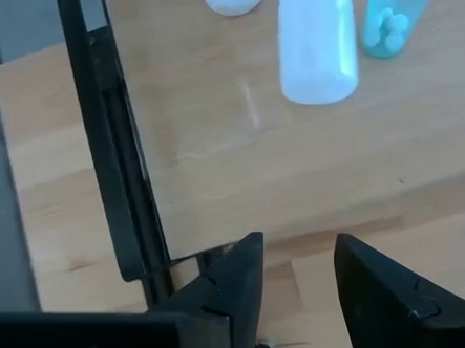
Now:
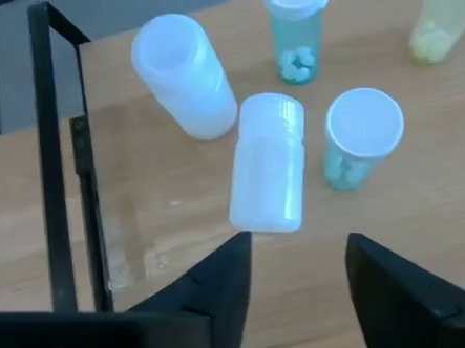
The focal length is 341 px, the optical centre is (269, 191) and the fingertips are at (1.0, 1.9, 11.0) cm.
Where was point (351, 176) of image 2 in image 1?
[390, 43]
